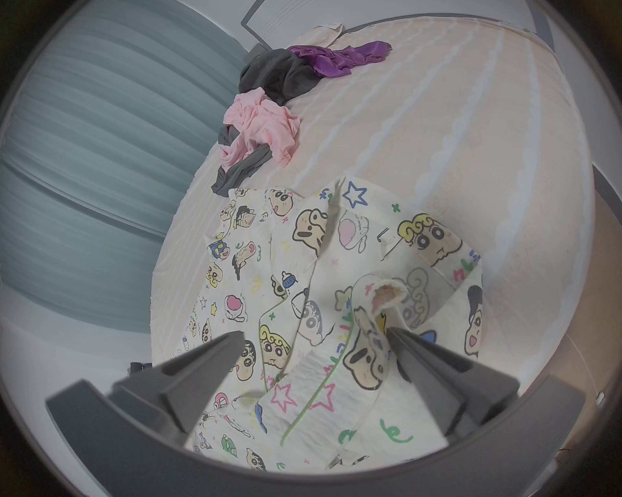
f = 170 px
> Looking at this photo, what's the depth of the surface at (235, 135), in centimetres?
I'd estimate 31.6 centimetres.
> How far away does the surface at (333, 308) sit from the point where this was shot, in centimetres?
I'd estimate 14.2 centimetres.
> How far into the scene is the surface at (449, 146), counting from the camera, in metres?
I'd estimate 0.115 metres.
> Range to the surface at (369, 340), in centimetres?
9.1 centimetres.
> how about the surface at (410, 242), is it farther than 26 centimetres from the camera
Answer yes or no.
no
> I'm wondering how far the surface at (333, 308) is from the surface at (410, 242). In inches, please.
Around 3.3 inches.
